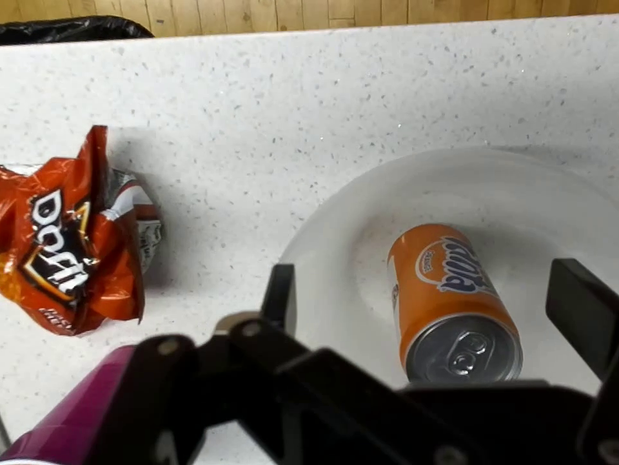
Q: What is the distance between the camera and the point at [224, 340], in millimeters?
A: I'd estimate 118 millimeters.
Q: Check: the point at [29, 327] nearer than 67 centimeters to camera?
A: Yes
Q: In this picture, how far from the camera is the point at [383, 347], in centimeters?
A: I'd say 33.3 centimeters.
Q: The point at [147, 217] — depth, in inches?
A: 11.5 inches, roughly.
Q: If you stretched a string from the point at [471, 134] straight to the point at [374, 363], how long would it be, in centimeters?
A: About 16.7 centimeters apart.
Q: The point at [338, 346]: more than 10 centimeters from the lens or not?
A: Yes
